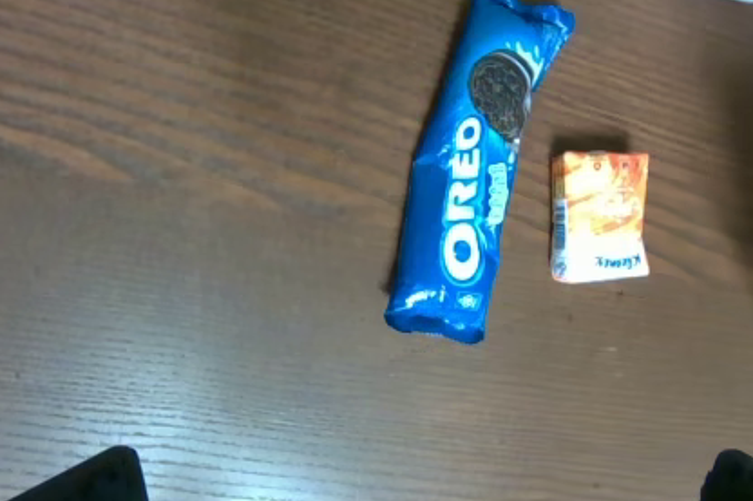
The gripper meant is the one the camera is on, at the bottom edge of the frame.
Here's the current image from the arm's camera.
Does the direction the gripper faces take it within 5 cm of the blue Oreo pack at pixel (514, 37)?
No
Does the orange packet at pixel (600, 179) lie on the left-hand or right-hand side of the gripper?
With respect to the fingers, the orange packet at pixel (600, 179) is located on the right.
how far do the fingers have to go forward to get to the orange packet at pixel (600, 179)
Projected onto the approach axis, the distance from the fingertips to the orange packet at pixel (600, 179) comes to 25.0 cm.
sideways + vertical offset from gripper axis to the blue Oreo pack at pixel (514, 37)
To center the blue Oreo pack at pixel (514, 37) on the tool axis, the gripper moves 4.9 cm to the right and 4.9 cm up.
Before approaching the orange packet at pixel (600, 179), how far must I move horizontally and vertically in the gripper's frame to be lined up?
The sideways and vertical offset from the gripper's axis to the orange packet at pixel (600, 179) is 10.1 cm to the right and 2.5 cm down.
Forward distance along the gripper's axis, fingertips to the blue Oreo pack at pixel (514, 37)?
For the fingertips to be even with the blue Oreo pack at pixel (514, 37), the arm must advance 26.1 cm.
